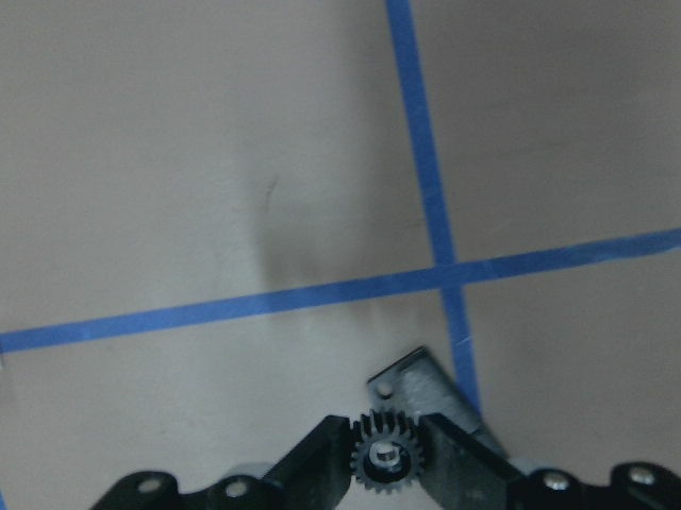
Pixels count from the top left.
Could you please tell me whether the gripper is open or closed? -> Closed, holding an object.
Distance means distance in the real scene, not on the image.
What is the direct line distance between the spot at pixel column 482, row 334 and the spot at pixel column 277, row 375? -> 9.8 centimeters
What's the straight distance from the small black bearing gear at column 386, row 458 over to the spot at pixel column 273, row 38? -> 17.2 centimeters
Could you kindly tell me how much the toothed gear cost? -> I'm sorry, but I can't tell the gear's price from a photo.
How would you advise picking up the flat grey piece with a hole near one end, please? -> Grip it by its long edges.
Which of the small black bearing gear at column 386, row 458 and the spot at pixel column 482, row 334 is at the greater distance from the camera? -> The spot at pixel column 482, row 334
